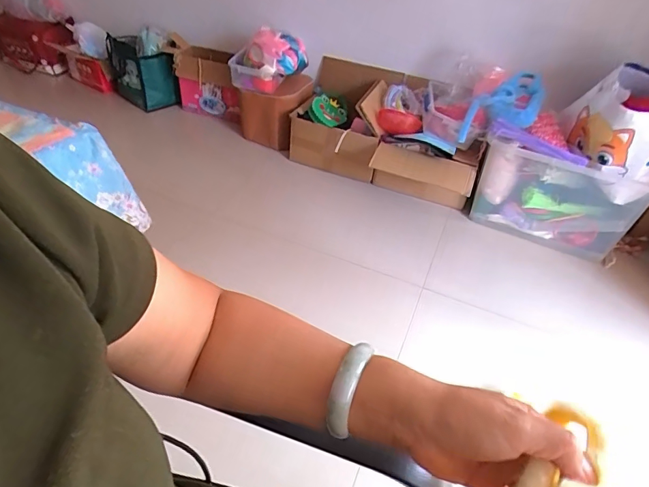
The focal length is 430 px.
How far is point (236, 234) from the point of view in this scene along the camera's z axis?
1.579 metres

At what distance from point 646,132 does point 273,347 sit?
121.9cm

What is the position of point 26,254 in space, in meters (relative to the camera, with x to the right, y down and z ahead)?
(-0.132, 0.005, 0.191)

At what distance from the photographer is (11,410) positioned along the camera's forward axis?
174mm

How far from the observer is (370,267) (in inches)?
53.63

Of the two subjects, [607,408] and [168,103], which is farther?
[168,103]

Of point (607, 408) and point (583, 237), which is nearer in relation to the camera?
point (607, 408)

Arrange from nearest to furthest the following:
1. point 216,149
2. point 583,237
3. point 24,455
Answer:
1. point 24,455
2. point 583,237
3. point 216,149

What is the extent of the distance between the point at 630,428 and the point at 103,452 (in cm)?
139.3

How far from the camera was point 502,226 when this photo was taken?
1.522m

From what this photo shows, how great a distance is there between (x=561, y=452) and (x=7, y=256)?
0.307 m

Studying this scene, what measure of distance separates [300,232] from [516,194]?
73.6 centimetres

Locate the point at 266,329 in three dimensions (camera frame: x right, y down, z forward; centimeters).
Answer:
(-4.6, 7.0, 34.7)

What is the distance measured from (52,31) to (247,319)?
2228 mm

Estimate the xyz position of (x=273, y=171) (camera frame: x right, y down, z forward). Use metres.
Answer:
(-0.217, -0.304, 1.816)

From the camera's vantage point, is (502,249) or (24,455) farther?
(502,249)

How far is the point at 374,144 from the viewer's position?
5.178ft

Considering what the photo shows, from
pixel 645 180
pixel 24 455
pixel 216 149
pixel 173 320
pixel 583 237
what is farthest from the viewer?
pixel 216 149

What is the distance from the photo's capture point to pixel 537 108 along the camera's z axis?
56.64 inches

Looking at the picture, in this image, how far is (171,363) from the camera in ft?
1.060

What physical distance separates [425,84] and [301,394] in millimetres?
1518

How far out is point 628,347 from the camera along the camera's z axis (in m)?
1.236

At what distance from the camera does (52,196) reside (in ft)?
0.731
